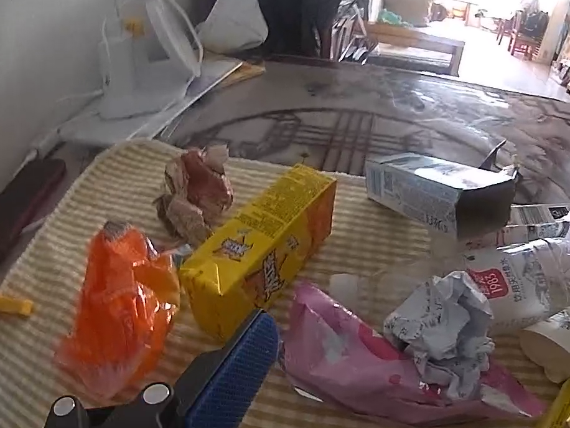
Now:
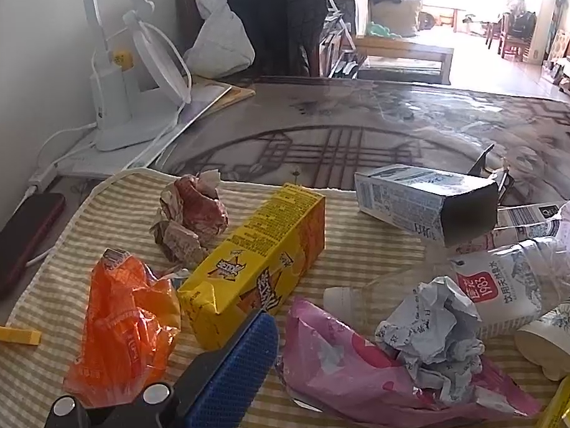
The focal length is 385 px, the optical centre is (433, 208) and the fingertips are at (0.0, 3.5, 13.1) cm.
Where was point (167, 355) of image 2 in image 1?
[165, 335]
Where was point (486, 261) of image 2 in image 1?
[497, 258]
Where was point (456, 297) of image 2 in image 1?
[472, 293]
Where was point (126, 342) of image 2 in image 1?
[121, 319]
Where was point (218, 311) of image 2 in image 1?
[221, 292]
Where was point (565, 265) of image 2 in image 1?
out of view
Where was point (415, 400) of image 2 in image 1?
[420, 395]
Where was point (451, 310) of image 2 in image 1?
[465, 306]
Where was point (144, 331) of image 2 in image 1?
[142, 308]
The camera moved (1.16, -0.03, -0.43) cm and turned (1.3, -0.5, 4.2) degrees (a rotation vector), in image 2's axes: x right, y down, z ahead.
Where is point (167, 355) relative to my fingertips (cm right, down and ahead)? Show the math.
Match in image 1: (165, 335)
Lens distortion: too large to triangulate
Depth by eye ~ 18.1 cm
Right of the camera ~ -16.3 cm
Down from the camera ~ 9.0 cm
From the fingertips = (right, down, depth) - fingertips = (-16.3, 9.0, 18.1) - (0.0, 3.5, 13.1) = (-16.3, 5.5, 5.0) cm
If I closed now, would that point be between the fingertips? no
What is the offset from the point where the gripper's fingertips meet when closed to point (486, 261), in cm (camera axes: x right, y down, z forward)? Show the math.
Match in image 1: (497, 258)
Lens distortion: small
With the camera's turn undone = (497, 258) rotated by (-1.3, 0.5, -4.2) degrees = (504, 262)
Shift in x = 504 - 486 = 18 px
Pixels from centre = 504 - 433 = 71 px
Depth = (focal length * move right - pixels from centre * move ahead) / shift = (385 * 1.16 - 71 * (-0.43)) / 18 = (446.6 - (-30.53)) / 18 = 477.13 / 18 = 26.5 cm
Right of the camera = (x - centre x) * depth / focal length = (486 - 433) * 26.5 / 385 = 3.6 cm
Down from the camera = (y - centre y) * depth / focal length = (261 - 208) * 26.5 / 385 = 3.6 cm
From the fingertips = (right, down, depth) - fingertips = (3.6, 3.6, 26.5) - (0.0, 3.5, 13.1) = (3.6, 0.1, 13.4) cm
If I closed now, would that point be between the fingertips? no
